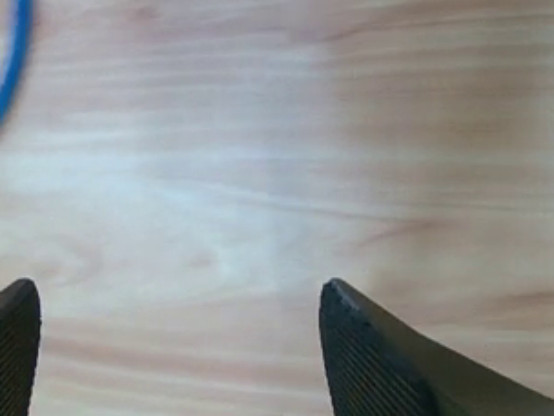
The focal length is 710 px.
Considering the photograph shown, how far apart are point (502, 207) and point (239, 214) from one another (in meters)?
0.085

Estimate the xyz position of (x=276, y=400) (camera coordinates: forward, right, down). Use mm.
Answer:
(271, -1, 73)

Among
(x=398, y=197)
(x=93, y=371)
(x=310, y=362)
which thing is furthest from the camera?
(x=93, y=371)

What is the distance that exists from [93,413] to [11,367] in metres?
0.197

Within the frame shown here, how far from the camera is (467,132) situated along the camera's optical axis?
21.9cm

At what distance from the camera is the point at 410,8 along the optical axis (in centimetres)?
21.2

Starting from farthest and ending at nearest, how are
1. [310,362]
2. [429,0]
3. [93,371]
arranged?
1. [93,371]
2. [310,362]
3. [429,0]

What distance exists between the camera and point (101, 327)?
0.936ft

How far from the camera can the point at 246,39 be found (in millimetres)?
228

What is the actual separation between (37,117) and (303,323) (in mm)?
126

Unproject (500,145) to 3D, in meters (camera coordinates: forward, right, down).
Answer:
(0.218, 0.065, -0.019)

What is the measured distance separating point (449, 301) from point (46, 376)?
0.175 m

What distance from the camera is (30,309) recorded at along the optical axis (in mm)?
131

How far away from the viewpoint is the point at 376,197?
0.767 feet

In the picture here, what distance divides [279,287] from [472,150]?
3.19 inches

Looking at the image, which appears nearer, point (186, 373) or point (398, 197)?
point (398, 197)

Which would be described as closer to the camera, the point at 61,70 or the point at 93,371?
the point at 61,70

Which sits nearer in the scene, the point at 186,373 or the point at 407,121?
the point at 407,121

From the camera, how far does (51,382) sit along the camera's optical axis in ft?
0.996

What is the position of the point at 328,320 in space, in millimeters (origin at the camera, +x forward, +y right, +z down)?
(140, 10, 22)

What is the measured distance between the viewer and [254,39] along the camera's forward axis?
0.227 metres

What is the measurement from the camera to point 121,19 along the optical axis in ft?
0.780

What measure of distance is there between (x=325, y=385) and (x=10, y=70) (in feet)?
0.541
